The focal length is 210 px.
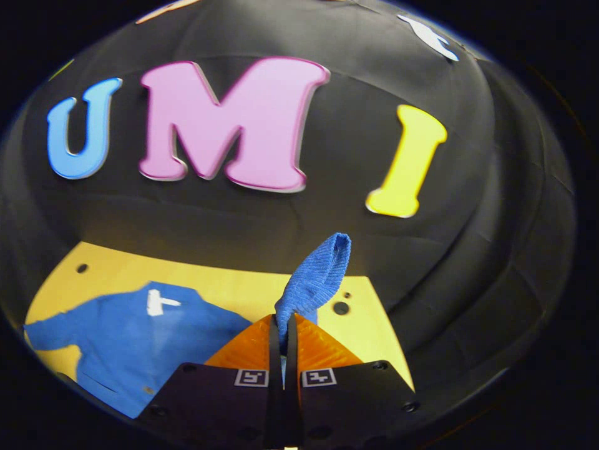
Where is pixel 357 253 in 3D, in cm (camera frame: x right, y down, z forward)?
(17.0, 9.3, 56.5)

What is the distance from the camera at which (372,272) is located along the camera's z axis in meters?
0.633

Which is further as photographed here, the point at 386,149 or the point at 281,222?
the point at 281,222

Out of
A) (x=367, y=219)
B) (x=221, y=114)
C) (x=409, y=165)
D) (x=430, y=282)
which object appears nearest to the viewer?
(x=221, y=114)

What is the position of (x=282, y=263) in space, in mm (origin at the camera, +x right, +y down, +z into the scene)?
(-48, 126, 569)

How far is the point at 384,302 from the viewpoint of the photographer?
0.761m

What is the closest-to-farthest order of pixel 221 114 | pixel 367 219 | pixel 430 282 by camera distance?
pixel 221 114 → pixel 367 219 → pixel 430 282

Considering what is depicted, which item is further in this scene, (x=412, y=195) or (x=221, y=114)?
(x=412, y=195)

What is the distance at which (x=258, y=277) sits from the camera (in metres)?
0.561

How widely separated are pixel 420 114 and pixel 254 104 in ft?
1.132

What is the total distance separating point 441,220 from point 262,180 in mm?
542

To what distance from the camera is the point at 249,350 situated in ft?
0.275

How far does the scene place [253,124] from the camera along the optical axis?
0.308 m

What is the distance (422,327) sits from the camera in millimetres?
613

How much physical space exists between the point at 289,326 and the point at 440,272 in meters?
0.755

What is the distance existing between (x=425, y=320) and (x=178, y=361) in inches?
33.49

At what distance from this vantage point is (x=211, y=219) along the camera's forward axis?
438 millimetres

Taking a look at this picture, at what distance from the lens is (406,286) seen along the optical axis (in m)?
0.730

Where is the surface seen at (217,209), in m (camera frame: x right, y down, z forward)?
(-0.183, -0.040, 0.422)

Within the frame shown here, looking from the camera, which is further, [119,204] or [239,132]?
[119,204]

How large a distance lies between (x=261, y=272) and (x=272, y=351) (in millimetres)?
515

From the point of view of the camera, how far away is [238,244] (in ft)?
1.641

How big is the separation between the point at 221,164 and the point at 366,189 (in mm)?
312
